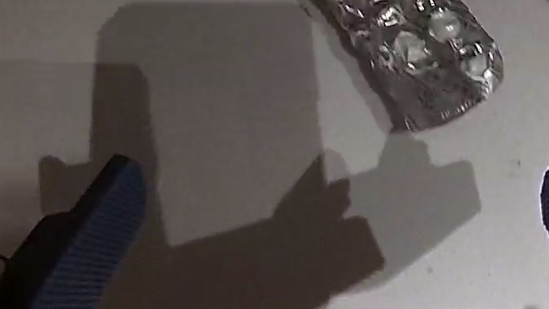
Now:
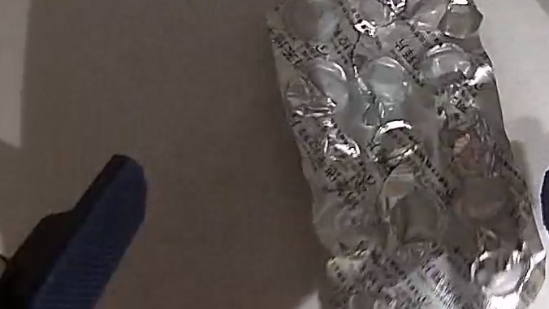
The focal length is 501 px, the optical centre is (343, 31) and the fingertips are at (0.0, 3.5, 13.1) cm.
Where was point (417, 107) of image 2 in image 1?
out of view
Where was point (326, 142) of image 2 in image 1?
[342, 8]
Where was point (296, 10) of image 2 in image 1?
out of view
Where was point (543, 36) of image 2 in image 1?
out of view
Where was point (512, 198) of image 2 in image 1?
[463, 17]
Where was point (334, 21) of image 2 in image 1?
out of view
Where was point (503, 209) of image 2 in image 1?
[461, 25]
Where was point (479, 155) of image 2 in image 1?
[433, 1]
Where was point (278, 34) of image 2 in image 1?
out of view
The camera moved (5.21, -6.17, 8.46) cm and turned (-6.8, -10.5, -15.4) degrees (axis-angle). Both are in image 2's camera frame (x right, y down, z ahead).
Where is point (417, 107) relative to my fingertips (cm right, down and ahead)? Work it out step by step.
In image 1: out of view, so can't triangulate
Depth ~ 15.2 cm
Right of the camera = (x - centre x) * depth / focal length = (417 - 343) * 15.2 / 501 = 2.2 cm
Down from the camera = (y - centre y) * depth / focal length = (107 - 31) * 15.2 / 501 = 2.3 cm
From the fingertips = (right, down, depth) - fingertips = (2.2, 2.3, 15.2) - (0.0, 3.5, 13.1) = (2.2, -1.2, 2.1) cm
Is that point where the fingertips would close? no
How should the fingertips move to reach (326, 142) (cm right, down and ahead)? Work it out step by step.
In image 1: (342, 8)
Lens distortion: small
With the camera's turn undone = (342, 8) rotated by (6.8, 10.5, 15.4) degrees = (449, -39)
Shift in y = -39 - 142 = -181 px
Pixels from centre = -39 - 31 = -70 px
Depth = (focal length * move down - pixels from centre * move ahead) / shift = (501 * (-6.17) - (-70) * 8.46) / (-181) = (-3091.17 - (-592.2)) / (-181) = -2498.97 / (-181) = 13.8 cm
Right of the camera = (x - centre x) * depth / focal length = (326 - 343) * 13.8 / 501 = -0.5 cm
Down from the camera = (y - centre y) * depth / focal length = (142 - 31) * 13.8 / 501 = 3.1 cm
From the fingertips = (right, down, depth) - fingertips = (-0.5, 3.1, 13.8) - (0.0, 3.5, 13.1) = (-0.5, -0.4, 0.7) cm
Is that point where the fingertips would close? maybe
